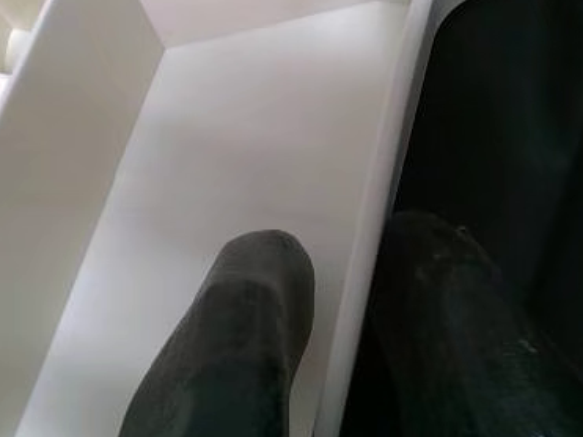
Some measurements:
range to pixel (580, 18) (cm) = 13.3
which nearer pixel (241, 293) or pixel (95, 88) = pixel (241, 293)
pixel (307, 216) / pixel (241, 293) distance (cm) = 5.4
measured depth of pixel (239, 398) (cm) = 6.2
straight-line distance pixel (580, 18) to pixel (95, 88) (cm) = 10.2
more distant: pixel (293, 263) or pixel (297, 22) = pixel (297, 22)
